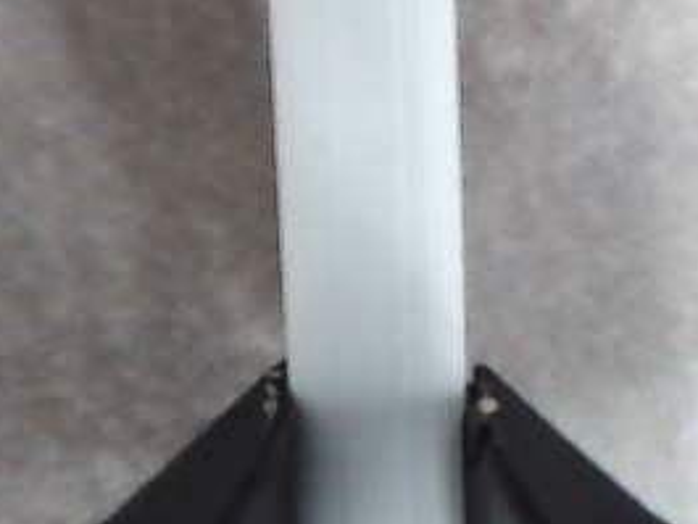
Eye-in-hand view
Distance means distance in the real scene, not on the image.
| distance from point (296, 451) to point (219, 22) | 60mm |
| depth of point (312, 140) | 114mm |
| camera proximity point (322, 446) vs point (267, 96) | Point (322, 446) |
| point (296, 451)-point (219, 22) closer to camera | Point (296, 451) |
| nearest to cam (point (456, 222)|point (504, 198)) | Point (456, 222) |
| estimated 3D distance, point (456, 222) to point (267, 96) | 46mm |
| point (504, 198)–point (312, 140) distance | 50mm |
